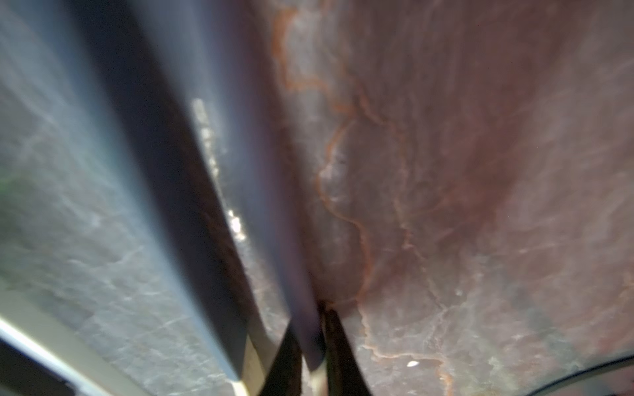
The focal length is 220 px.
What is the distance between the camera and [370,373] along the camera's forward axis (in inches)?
5.24

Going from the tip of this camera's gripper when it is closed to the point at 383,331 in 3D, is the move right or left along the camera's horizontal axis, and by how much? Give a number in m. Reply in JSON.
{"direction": "right", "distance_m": 0.033}

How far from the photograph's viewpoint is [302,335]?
3.45 inches

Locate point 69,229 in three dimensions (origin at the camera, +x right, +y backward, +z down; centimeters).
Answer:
(-7.1, -6.4, 0.9)

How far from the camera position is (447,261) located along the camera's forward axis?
0.08 m

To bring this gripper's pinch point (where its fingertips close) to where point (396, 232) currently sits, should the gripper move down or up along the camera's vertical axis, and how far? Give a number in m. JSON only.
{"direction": "up", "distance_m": 0.039}

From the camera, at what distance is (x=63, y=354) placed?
98 mm

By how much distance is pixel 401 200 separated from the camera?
0.07m

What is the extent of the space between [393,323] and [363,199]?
7.1 centimetres

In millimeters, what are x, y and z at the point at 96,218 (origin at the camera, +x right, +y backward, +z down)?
(-62, -63, 6)

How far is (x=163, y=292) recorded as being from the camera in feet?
0.26

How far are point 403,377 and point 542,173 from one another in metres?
0.14

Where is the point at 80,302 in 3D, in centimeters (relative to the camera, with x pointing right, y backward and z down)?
(-8.5, -8.1, 3.6)

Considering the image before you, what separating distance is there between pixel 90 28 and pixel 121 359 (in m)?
0.13

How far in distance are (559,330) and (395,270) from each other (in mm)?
121

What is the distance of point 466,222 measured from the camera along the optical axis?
0.07 m

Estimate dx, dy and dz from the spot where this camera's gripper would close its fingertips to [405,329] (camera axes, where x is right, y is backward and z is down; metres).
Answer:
(0.044, -0.013, 0.010)

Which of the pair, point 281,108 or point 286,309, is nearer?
point 281,108

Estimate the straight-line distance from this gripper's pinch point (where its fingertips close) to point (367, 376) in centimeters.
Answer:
7.3

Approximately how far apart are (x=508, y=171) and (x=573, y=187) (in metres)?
0.03

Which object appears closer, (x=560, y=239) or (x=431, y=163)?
(x=431, y=163)

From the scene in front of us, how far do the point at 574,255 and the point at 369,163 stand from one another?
9.7 cm

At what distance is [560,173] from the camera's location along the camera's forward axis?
0.07 m

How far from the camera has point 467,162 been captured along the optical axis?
0.203 ft

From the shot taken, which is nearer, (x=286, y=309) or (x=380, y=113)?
(x=380, y=113)
